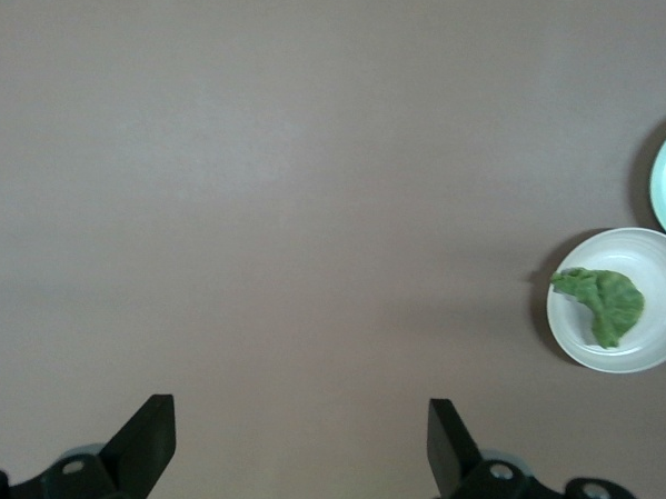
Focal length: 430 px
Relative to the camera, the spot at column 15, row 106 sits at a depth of 607 millimeters.
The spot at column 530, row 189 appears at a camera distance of 580 millimeters.
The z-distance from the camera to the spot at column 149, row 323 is 638 millimeters.
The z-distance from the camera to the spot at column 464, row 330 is 611 millimeters.
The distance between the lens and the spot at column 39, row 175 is 618 millimeters.
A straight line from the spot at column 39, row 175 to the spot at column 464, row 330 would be 652 millimeters long.
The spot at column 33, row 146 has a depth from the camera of 613 millimeters.
